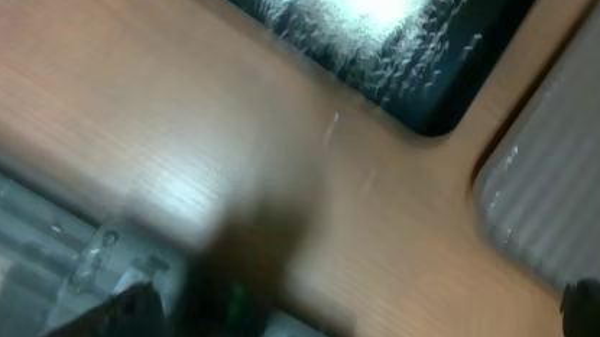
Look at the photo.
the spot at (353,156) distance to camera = 36 centimeters
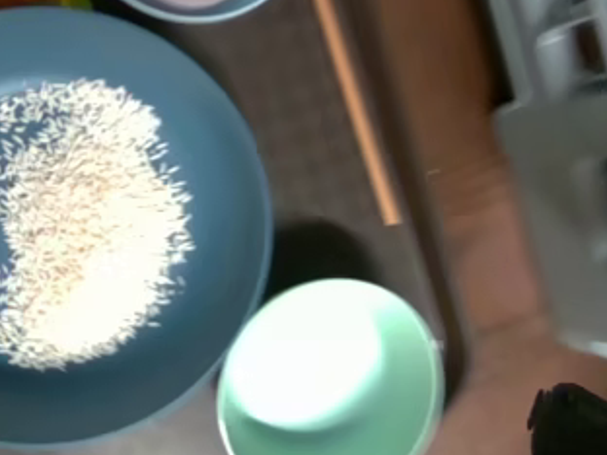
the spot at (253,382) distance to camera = 36 centimeters
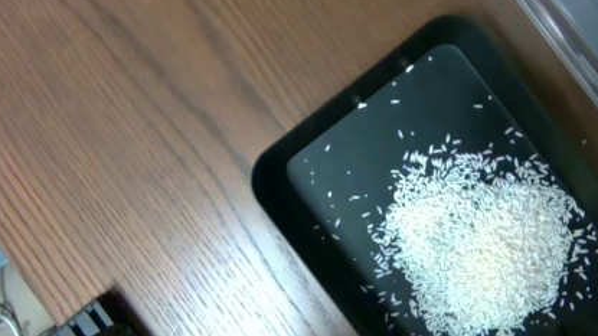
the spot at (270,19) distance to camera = 36 centimeters
